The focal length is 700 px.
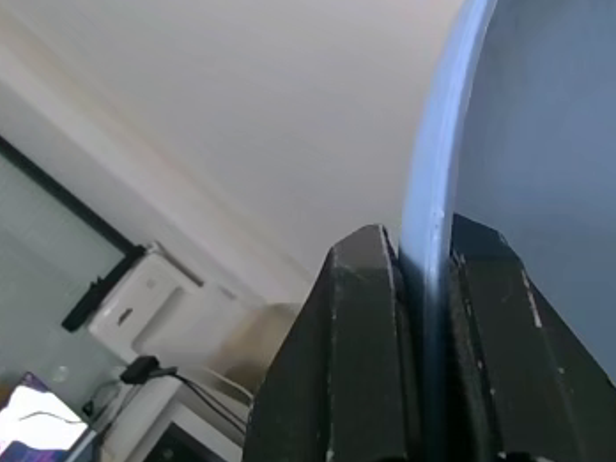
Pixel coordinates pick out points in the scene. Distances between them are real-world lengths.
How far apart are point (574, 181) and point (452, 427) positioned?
0.077 m

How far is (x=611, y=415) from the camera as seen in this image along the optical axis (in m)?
0.063

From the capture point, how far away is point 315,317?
0.238 ft

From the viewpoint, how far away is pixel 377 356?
2.64 inches

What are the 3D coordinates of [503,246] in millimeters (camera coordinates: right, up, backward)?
(22, -2, -78)

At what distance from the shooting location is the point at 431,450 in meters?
0.071

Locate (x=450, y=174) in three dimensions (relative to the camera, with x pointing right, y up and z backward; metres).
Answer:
(0.016, 0.007, -0.079)

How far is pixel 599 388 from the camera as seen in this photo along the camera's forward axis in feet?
0.213

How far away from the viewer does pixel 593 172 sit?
134 millimetres

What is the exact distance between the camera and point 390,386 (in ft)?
0.213

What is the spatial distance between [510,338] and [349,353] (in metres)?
0.016

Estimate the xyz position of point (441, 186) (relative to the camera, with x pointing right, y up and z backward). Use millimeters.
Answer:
(15, 5, -79)

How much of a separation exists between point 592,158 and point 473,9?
0.058 meters

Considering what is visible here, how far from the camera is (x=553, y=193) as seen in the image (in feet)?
0.413

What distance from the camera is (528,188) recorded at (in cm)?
12.2
